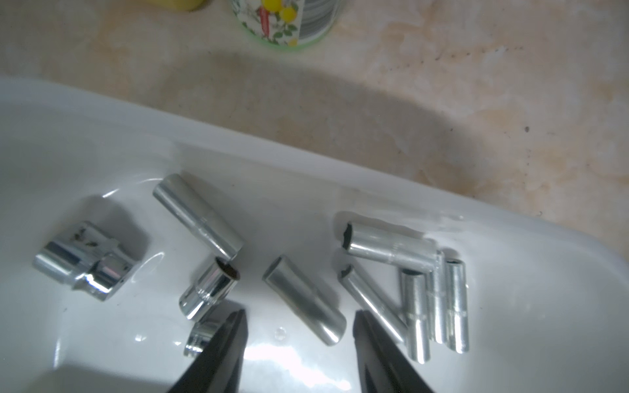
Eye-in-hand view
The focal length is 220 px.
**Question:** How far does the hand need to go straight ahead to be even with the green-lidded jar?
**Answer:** 6.6 cm

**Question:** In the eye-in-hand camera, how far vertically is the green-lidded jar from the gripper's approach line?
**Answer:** up 11.0 cm

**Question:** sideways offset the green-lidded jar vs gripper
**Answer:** left 0.8 cm

